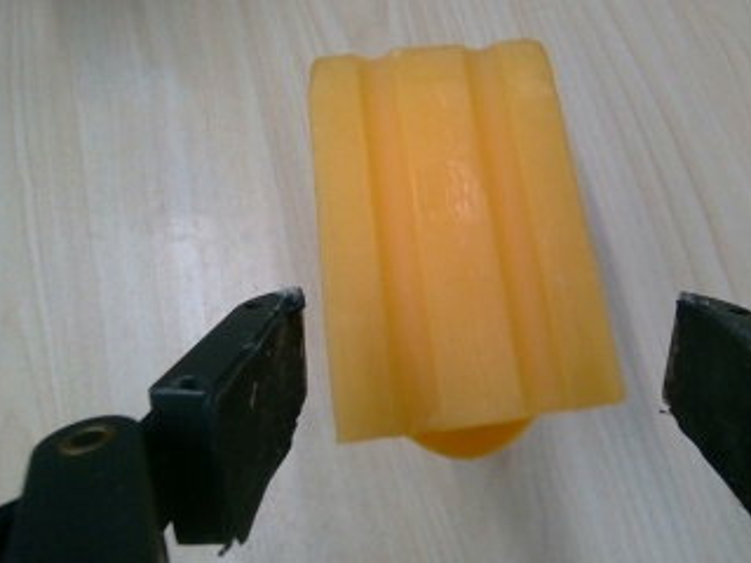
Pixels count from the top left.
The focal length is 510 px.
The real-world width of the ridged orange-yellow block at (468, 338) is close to 7 centimetres.
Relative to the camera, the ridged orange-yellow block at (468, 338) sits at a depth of 13 centimetres.
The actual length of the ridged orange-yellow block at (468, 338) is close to 12 centimetres.
